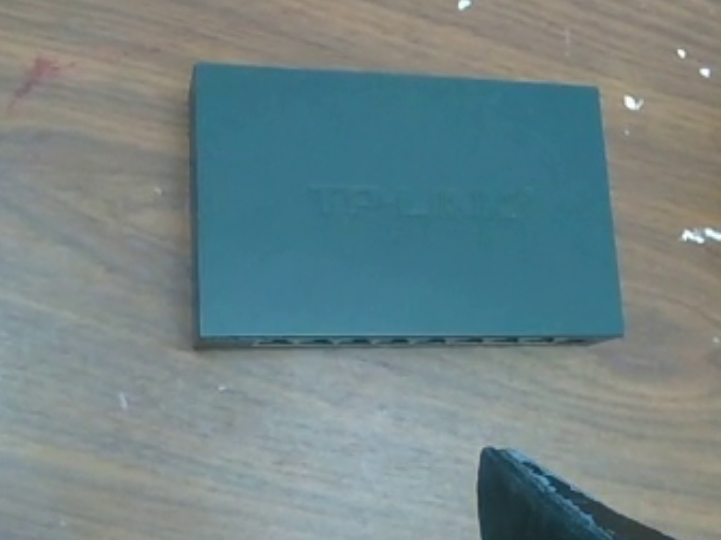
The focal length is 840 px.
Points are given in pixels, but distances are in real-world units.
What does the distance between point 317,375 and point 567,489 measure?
195mm

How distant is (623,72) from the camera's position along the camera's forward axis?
380 millimetres

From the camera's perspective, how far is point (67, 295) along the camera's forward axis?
291mm

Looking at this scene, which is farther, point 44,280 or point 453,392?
point 453,392

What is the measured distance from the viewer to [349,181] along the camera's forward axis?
0.305 m

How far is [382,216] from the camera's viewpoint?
0.305 meters

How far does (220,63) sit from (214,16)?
2.0cm

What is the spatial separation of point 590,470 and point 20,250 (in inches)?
9.08

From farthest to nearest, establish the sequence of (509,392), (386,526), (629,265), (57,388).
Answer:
1. (629,265)
2. (509,392)
3. (386,526)
4. (57,388)

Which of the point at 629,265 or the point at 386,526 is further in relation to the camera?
the point at 629,265

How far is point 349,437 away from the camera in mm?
307

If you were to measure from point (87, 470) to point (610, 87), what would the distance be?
267 millimetres

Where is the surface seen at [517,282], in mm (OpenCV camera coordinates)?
(57, 5, 314)

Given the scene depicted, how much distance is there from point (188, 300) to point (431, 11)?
0.160 metres

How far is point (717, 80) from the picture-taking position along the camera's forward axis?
1.289 ft

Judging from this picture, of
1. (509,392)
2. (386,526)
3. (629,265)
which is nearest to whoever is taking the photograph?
(386,526)

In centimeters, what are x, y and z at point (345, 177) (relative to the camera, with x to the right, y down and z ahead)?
(-0.6, -3.3, 30.5)

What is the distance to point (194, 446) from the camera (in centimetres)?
29.1

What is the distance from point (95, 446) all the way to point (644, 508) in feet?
0.695

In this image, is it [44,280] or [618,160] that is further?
[618,160]

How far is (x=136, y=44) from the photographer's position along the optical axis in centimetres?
32.1

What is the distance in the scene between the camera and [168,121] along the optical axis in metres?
0.317

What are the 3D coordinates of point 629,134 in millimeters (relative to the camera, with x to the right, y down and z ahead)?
(113, -57, 373)
